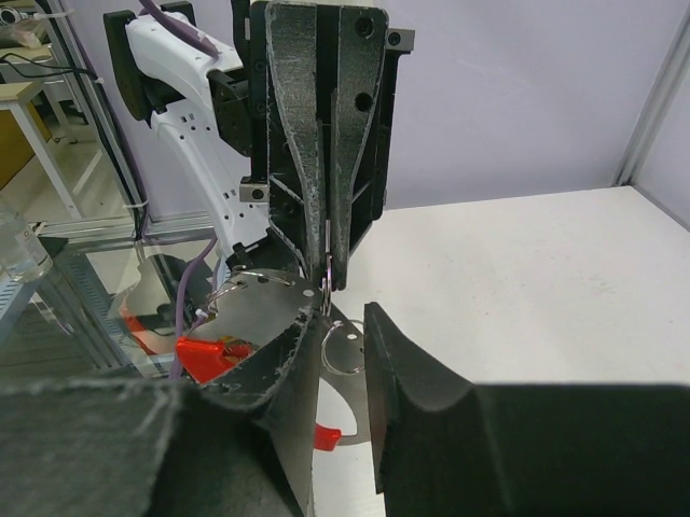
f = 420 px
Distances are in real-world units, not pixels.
Prompt: Distance of the spot at [665, 26] relative to the spot at [150, 156]? Tell me briefly.
Response: Around 36.7 in, point to point.

Prompt: Tell me the distance from the viewpoint to the spot at [665, 26]. Tell me briefly.
Response: About 28.5 in.

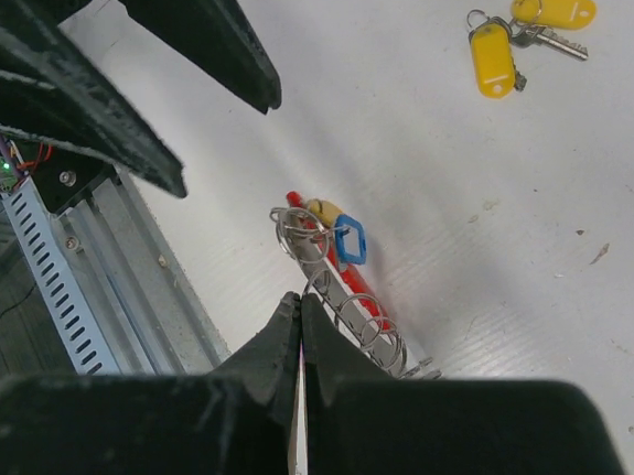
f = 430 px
Prompt: Distance of the spot at [533, 223] relative to the spot at [409, 190]? Tell me briefly.
Response: Around 3.1 in, point to point.

Prompt: Tell me the distance from the viewpoint to the spot at [366, 44]. Tell me briefly.
Response: About 12.2 in.

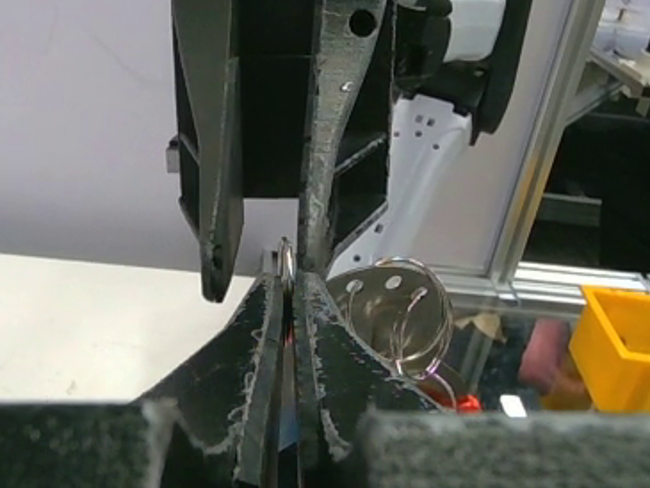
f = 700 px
Prompt: Distance of the spot at [45, 394] relative to the spot at [588, 239]? Tell me briefly.
Response: Around 83.3 in, point to point.

Prompt: Tell me the distance from the viewpoint to the spot at [588, 207]. Tell me briefly.
Response: About 94.0 in.

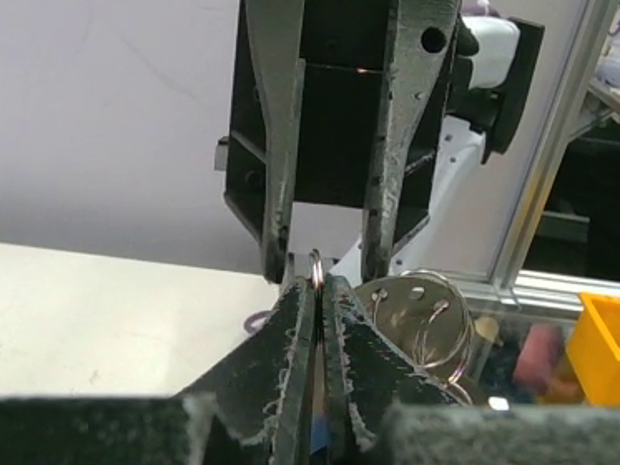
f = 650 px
Prompt: Distance of the spot at [580, 52] relative to the spot at [594, 127]? Tell me briefly.
Response: Around 62.7 in, point to point.

Prompt: Tell me the distance from the viewpoint to the spot at [311, 65]. Tell me briefly.
Response: About 8.7 in.

